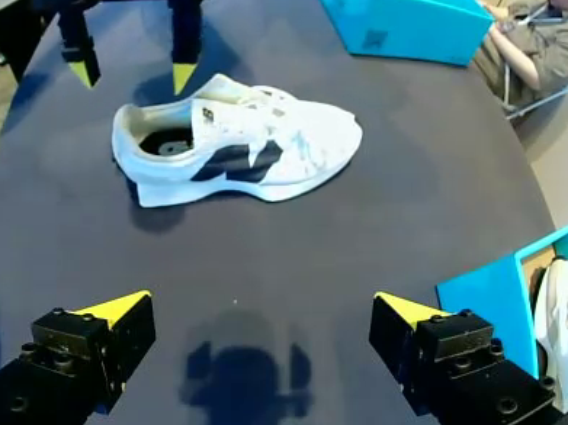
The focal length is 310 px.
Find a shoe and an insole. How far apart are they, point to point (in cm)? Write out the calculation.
Shoe: at (263, 142), depth ~ 30.9 cm
Insole: at (176, 141), depth ~ 34.4 cm
Difference in the image plane ~ 10.2 cm
Depth difference = 34.4 - 30.9 = 3.5 cm
Distance = sqrt(difference in the image plane**2 + depth difference**2) = sqrt(10.2**2 + 3.5**2) = 10.8 cm
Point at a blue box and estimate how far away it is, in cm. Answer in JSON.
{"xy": [435, 22], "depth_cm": 42.9}
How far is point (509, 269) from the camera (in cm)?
26.8
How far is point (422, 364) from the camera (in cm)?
6.9
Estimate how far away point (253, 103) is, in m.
0.311
